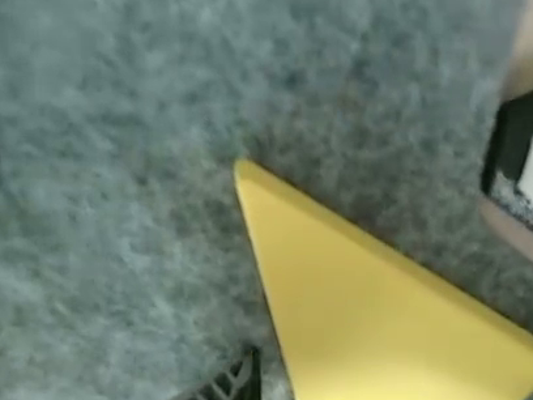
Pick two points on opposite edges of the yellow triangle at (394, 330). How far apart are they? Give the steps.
True span: about 4.0 cm
Edges: (284, 361), (486, 306)
Span in pixels = sqrt((486 - 284)^2 + (361 - 306)^2) = 209 px
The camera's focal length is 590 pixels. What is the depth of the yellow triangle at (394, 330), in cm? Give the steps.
Depth = focal length * true span / span in pixels = 590 * 4.0 / 209 = 11.3 cm
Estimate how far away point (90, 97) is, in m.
0.096
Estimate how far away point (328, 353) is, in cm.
11.5
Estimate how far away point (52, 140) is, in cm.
9.9
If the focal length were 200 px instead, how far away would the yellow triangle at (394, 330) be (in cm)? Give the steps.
Depth = focal length * true span / span in pixels = 200 * 4.0 / 209 = 3.8 cm
